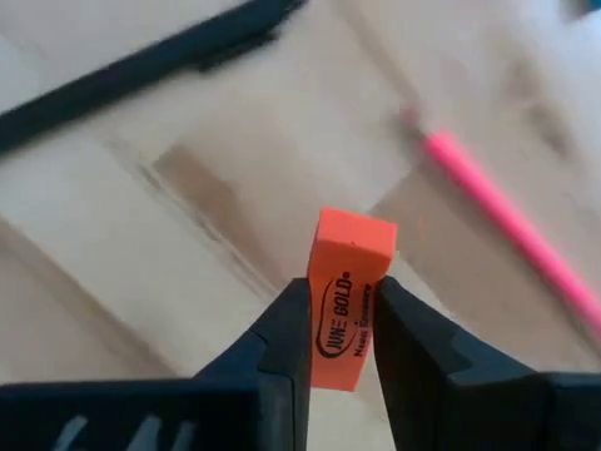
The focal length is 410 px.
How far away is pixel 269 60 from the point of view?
138 mm

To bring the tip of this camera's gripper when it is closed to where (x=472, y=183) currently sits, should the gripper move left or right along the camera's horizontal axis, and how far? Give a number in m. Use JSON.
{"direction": "right", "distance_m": 0.056}

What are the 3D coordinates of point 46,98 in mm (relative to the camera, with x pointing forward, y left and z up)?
(123, 77, 38)

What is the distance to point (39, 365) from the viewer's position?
0.134 metres

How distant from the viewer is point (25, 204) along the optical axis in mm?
127

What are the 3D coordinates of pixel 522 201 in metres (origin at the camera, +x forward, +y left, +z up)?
(0.169, -0.094, 0.010)

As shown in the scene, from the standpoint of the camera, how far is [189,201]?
0.453 ft

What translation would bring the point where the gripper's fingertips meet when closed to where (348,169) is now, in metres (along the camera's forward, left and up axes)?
(0.041, -0.006, 0.039)

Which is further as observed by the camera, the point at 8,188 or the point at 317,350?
the point at 8,188

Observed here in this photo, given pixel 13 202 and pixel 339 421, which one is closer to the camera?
pixel 13 202

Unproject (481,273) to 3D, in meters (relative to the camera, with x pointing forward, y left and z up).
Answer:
(0.169, -0.076, -0.020)

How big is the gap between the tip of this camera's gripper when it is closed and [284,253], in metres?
0.044

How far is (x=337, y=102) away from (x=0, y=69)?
0.345 feet

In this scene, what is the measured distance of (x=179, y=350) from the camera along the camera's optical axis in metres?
0.144

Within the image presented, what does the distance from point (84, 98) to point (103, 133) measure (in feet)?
0.037

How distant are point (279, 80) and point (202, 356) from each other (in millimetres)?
101

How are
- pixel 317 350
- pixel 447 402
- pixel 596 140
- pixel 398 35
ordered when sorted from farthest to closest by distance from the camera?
pixel 596 140, pixel 398 35, pixel 317 350, pixel 447 402

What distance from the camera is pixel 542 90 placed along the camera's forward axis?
164 mm

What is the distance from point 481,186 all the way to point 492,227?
0.065 feet

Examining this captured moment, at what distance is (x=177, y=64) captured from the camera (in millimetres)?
129

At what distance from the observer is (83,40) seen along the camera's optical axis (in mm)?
124

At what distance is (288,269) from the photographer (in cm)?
14.9

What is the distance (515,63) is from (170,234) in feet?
0.485

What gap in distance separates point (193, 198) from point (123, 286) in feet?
0.123

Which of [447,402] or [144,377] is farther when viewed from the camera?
[144,377]

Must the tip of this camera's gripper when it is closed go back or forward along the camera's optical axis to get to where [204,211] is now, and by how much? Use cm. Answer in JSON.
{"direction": "forward", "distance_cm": 3.1}

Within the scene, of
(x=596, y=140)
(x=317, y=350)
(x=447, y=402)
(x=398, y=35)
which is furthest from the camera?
(x=596, y=140)
